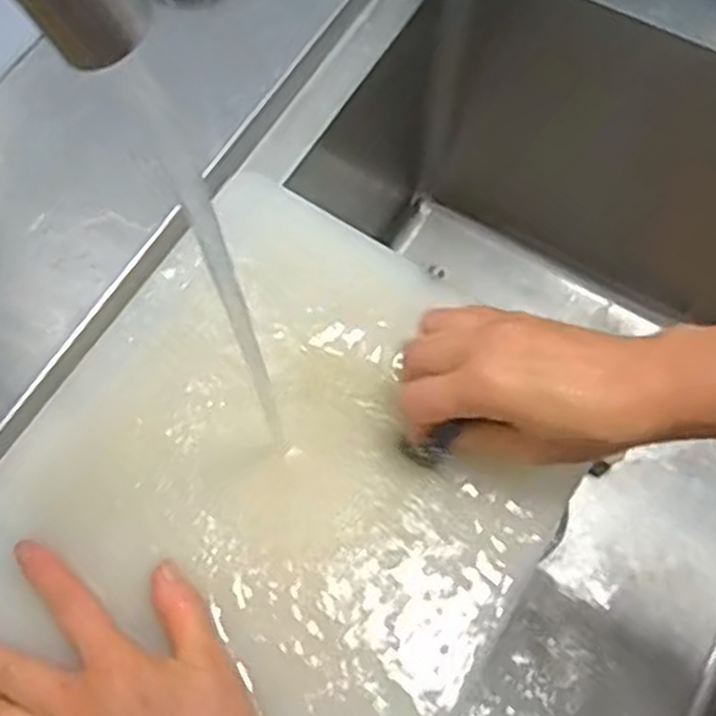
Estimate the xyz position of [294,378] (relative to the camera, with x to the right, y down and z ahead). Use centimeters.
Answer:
(-3.6, 1.2, 46.0)

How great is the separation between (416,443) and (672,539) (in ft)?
1.397

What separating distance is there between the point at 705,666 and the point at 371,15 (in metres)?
0.600

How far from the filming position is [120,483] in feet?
1.424

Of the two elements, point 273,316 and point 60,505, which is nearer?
point 60,505

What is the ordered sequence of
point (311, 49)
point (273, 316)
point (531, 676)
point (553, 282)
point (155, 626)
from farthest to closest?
point (553, 282), point (531, 676), point (311, 49), point (273, 316), point (155, 626)

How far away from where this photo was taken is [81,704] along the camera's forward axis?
368 millimetres

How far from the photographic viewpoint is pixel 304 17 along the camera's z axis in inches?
22.24

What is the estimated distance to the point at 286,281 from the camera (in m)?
0.490

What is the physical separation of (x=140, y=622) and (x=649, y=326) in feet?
1.933

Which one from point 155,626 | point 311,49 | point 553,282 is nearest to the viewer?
point 155,626

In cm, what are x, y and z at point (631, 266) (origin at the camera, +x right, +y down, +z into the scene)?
(26.0, -8.7, 81.1)

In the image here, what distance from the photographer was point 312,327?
481mm

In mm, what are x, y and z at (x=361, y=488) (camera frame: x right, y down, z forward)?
(1, 70, 442)

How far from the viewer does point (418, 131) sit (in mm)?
799

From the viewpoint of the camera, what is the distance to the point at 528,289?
85.7cm

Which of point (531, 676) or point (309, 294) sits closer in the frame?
point (309, 294)

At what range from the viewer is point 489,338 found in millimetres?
401

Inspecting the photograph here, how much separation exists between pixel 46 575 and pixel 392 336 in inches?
8.95

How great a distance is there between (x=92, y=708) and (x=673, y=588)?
1.811 ft

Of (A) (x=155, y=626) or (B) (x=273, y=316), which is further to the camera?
(B) (x=273, y=316)

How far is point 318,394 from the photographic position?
45.9cm

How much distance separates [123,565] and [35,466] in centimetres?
7.3
